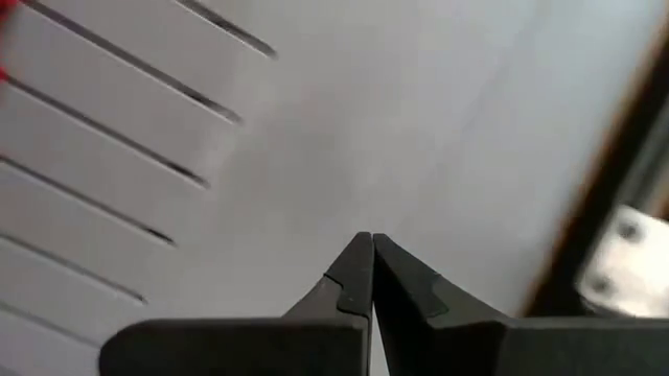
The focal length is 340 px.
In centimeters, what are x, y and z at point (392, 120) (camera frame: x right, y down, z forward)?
(2.5, -3.2, 16.1)

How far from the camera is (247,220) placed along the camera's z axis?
0.16 metres

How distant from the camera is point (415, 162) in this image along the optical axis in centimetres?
16.7

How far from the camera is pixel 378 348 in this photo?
0.19 m

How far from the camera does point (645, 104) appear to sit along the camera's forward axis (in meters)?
0.17

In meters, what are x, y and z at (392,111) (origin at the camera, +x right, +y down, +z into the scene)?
(0.025, -0.036, 0.160)

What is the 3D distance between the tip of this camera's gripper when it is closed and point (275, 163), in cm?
7.1

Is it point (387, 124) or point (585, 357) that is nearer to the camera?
point (585, 357)

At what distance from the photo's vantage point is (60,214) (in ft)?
0.49

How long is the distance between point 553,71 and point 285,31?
0.425 feet

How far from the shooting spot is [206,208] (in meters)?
0.16

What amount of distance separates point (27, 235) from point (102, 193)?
3.8 cm

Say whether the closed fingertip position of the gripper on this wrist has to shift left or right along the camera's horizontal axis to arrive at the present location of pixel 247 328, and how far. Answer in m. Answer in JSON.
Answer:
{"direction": "left", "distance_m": 0.020}

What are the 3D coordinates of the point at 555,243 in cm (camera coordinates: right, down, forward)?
(11.9, 3.1, 18.6)

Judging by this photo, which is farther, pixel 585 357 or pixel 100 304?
pixel 100 304

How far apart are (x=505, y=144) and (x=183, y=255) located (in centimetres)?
16.7

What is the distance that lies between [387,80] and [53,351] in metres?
0.20

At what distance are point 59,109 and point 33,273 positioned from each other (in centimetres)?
7.6

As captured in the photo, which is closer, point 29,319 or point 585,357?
point 585,357

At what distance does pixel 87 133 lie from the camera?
14.4 cm

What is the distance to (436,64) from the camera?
0.16 m

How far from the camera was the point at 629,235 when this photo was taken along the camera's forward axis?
0.550ft

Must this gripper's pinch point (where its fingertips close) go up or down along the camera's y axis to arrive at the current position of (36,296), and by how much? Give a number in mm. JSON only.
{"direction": "down", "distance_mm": 31}

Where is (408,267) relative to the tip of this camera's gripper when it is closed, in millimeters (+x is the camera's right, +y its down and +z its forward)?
(5, 0, -29)

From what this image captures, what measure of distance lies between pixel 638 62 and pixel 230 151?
0.673 feet
